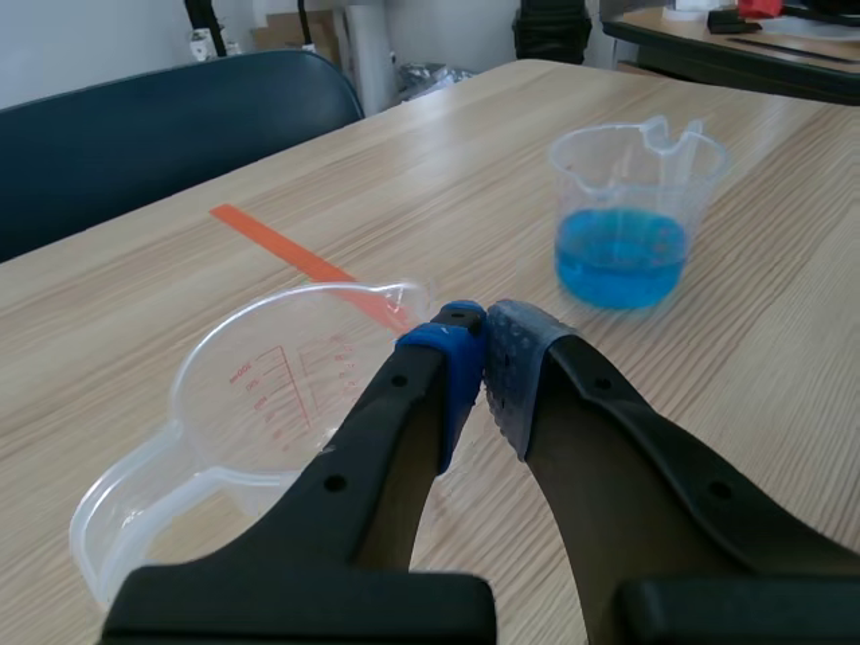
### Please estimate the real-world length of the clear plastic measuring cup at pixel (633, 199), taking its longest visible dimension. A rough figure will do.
4 inches

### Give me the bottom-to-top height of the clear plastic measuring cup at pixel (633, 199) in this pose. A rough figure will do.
3 inches

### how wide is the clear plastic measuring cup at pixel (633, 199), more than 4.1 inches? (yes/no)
No

